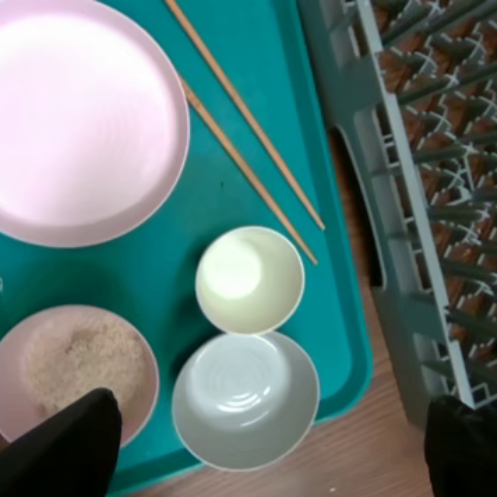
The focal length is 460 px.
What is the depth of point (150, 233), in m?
0.378
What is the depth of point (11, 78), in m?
0.340
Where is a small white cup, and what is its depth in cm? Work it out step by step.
Location: (250, 274)
Edges: (249, 226), (249, 334)
Size in pixels = 334 - 226 = 108 px
True size ≈ 7.6 cm
Distance = focal length * true size / size in pixels = 460 * 7.6 / 108 = 32.4 cm
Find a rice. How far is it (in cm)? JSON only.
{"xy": [85, 356], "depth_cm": 36.0}
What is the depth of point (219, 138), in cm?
37.9
